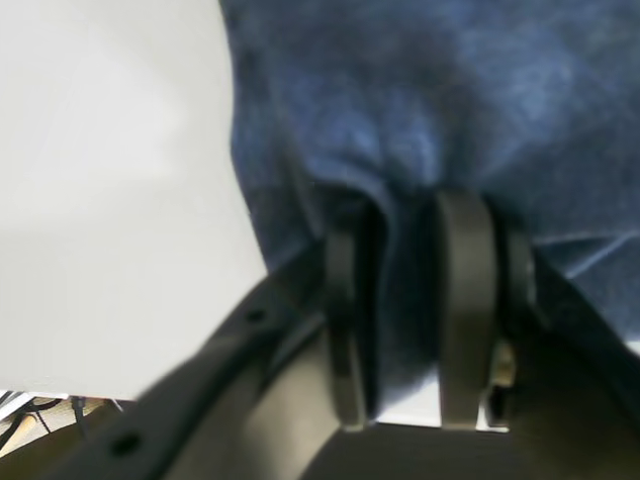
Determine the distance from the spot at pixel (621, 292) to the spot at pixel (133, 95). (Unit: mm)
109 mm
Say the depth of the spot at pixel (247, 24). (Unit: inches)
4.2 in
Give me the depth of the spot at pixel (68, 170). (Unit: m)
0.131 m
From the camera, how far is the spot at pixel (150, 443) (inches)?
2.6 in
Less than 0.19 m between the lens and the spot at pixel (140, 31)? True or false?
True
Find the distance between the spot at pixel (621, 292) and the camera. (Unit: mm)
107 mm
